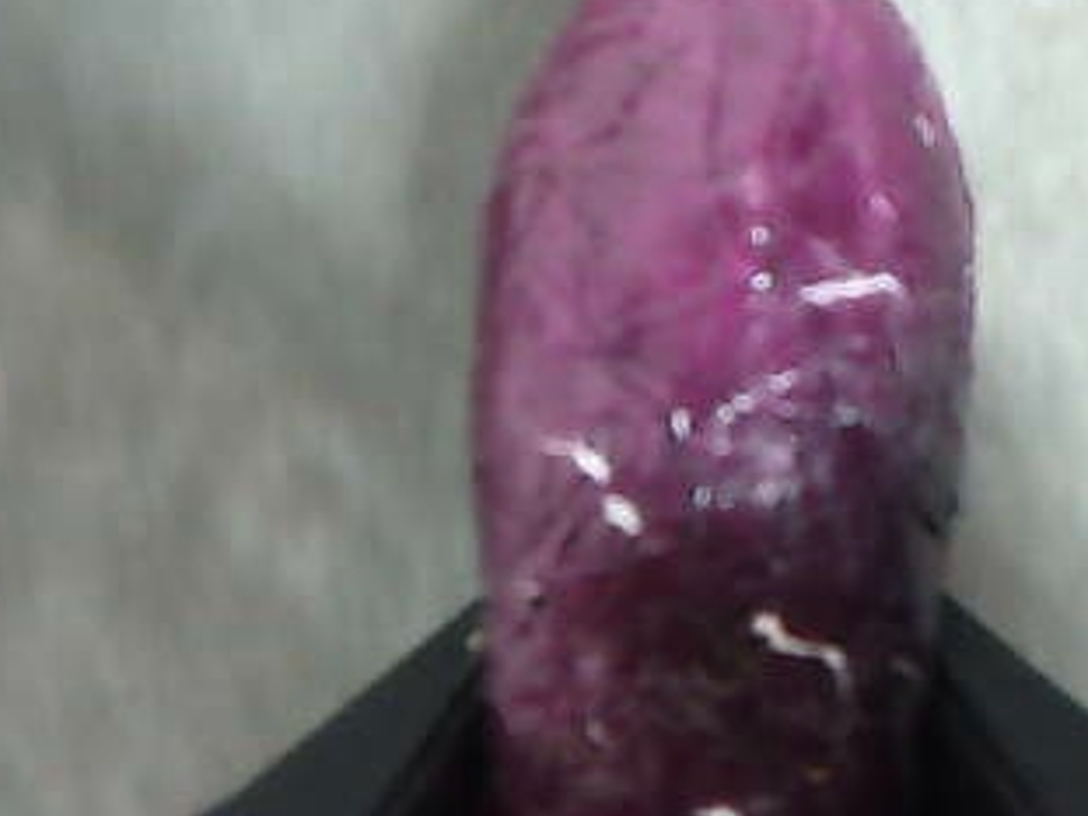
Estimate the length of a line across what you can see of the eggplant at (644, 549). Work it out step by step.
True size ≈ 3.0 cm
Opposite edges: (481, 549), (935, 549)
Size in pixels = 935 - 481 = 454 px
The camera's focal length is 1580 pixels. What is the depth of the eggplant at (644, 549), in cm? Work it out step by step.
Depth = focal length · true size / size in pixels = 1580 · 3.0 / 454 = 10.4 cm
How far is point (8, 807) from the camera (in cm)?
15.2
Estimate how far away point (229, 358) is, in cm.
15.5
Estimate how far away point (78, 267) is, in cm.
15.7
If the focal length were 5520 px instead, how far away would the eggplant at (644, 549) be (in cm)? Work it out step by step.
Depth = focal length · true size / size in pixels = 5520 · 3.0 / 454 = 36.5 cm
